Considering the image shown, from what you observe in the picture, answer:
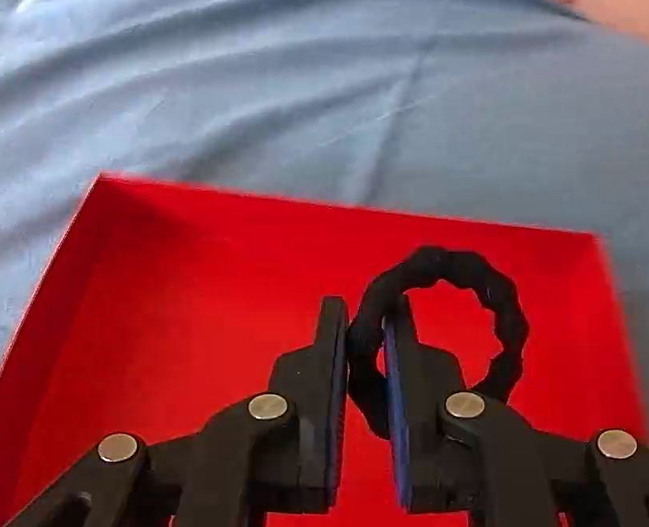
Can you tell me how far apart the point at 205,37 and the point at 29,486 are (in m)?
0.32

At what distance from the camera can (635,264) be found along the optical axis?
0.771 feet

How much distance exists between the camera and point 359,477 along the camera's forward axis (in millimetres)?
171

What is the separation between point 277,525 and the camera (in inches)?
6.29

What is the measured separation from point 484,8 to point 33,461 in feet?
1.61

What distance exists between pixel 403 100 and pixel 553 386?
0.682 feet

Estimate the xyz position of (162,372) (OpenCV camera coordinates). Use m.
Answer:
(-0.066, 0.046, 0.191)

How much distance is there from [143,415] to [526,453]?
154 millimetres

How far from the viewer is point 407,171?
0.27 meters

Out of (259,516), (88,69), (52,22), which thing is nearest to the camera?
(259,516)

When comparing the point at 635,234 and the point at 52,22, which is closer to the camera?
the point at 635,234

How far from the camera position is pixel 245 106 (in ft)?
0.96

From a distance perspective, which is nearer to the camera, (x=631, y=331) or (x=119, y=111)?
(x=631, y=331)

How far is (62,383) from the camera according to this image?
0.18 metres

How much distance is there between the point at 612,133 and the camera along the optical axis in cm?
30.5

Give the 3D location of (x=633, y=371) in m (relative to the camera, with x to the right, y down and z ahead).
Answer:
(0.118, 0.047, 0.160)

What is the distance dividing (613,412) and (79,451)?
0.21 meters

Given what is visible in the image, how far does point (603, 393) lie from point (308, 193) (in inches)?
6.92

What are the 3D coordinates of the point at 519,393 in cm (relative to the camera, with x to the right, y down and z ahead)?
(8.0, 5.8, 19.0)

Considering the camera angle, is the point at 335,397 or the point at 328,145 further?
the point at 328,145

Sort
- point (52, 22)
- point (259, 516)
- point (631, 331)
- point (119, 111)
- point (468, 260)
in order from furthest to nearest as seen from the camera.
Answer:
point (52, 22) > point (119, 111) > point (631, 331) > point (468, 260) > point (259, 516)

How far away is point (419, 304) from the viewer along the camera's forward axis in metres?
0.21

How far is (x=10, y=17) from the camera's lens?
0.35 meters
